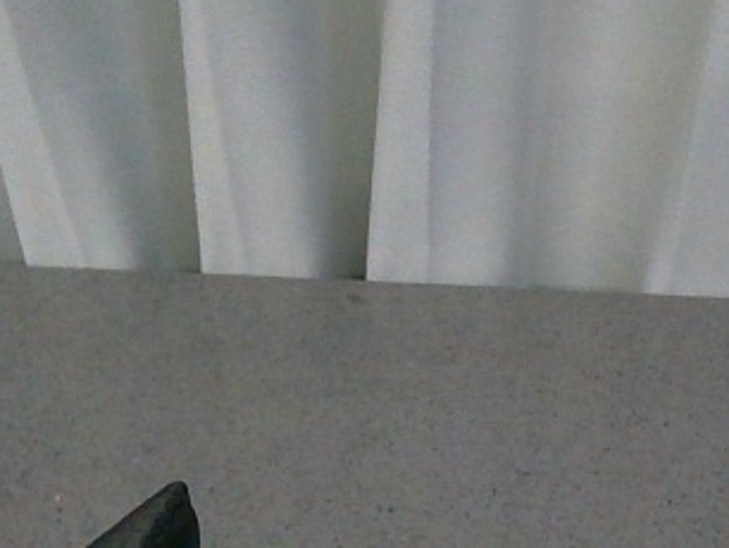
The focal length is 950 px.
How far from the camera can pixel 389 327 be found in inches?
25.97

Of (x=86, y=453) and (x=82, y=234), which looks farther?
(x=82, y=234)

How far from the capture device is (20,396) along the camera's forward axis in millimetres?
609

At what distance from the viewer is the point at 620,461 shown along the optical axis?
51.5cm

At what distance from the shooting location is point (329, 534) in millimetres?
480

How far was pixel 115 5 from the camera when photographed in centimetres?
66.6

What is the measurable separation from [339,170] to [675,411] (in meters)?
0.301

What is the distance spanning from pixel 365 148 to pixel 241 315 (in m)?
0.149

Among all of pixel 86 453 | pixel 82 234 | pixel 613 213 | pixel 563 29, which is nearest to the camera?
pixel 86 453

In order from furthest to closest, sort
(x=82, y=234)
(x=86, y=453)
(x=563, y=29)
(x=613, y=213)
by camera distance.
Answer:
(x=82, y=234) → (x=613, y=213) → (x=563, y=29) → (x=86, y=453)

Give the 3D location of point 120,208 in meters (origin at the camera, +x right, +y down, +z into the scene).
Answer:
(-0.179, -0.048, 0.741)

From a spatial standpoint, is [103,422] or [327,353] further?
[327,353]

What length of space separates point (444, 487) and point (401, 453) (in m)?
0.038

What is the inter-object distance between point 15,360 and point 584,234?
0.396 meters

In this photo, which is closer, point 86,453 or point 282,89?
point 86,453

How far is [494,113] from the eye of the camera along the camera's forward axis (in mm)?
638

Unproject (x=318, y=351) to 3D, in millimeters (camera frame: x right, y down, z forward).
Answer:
(-29, 51, 636)

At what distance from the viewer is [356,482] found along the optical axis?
515mm

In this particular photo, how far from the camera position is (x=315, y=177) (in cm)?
69.5

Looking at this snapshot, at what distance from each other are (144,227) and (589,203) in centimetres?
33.9

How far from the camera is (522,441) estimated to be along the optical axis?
0.537 m

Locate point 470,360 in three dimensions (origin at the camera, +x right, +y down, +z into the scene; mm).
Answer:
(69, 57, 614)

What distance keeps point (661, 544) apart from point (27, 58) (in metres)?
0.494
